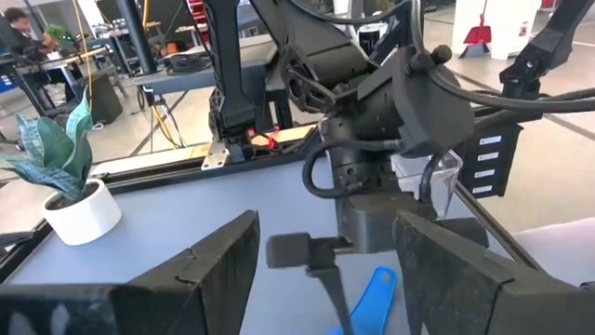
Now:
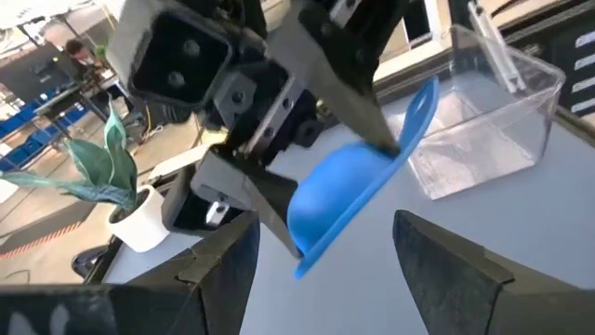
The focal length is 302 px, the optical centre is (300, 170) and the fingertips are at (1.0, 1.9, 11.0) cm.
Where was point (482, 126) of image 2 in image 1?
[407, 184]
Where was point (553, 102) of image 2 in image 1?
[454, 178]
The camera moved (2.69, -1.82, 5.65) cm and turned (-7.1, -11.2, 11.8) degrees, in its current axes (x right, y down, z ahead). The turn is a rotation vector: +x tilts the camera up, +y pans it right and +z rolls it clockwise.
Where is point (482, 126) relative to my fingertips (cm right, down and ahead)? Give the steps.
Same point in image 1: (407, 184)
Lens distortion: small, but the point shifts too little to triangulate reliably
Depth by eye ≈ 27.2 cm
Right of the camera ≈ 16.6 cm
Down from the camera ≈ -4.0 cm
Offset = (right, down, depth) - fingertips = (16.6, -4.0, 27.2) - (1.0, 1.9, 11.0) = (15.6, -5.9, 16.2) cm
Between the fingers? no
